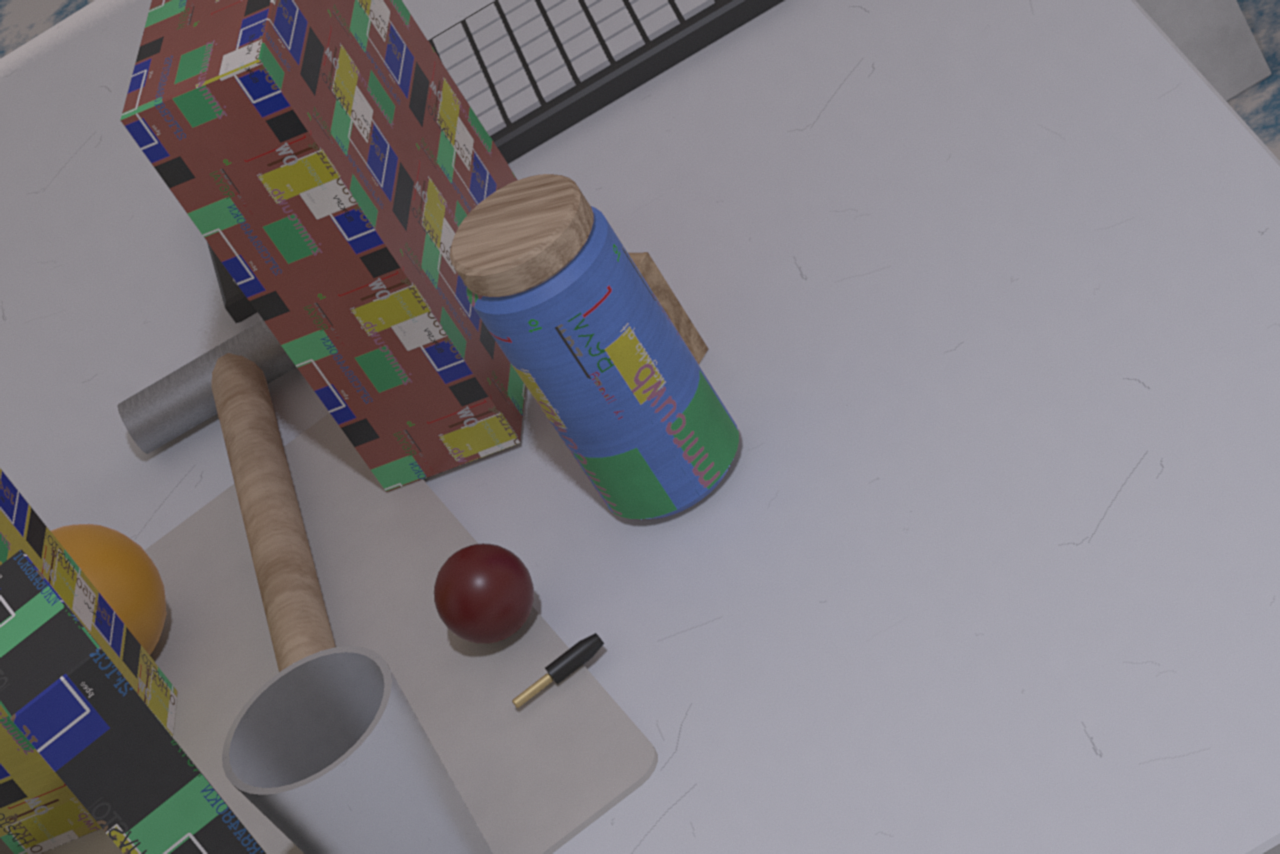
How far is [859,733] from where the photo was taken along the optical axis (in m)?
1.354

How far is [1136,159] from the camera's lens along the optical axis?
1.531 meters

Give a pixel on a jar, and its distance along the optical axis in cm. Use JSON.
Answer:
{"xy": [594, 347], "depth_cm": 144.8}

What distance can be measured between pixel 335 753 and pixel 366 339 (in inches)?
9.05

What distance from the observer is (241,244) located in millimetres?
1527

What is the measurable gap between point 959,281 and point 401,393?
0.239 metres

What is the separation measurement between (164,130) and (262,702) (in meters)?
0.256

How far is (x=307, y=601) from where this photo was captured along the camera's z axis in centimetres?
153.9

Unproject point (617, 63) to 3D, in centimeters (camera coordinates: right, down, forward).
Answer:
(-1.1, -17.1, 176.1)

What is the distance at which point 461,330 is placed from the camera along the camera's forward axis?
1.570m

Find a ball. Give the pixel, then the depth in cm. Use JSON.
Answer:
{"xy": [483, 593], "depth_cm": 146.7}

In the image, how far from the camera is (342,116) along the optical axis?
1529 mm

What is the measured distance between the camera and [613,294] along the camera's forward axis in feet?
4.742

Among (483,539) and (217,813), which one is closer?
(217,813)

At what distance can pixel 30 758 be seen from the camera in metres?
1.504

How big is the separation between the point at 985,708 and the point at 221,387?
1.605 feet

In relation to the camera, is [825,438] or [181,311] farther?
[181,311]

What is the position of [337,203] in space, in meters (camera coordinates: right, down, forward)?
(-0.122, -0.090, 1.512)

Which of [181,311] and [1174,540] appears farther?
[181,311]
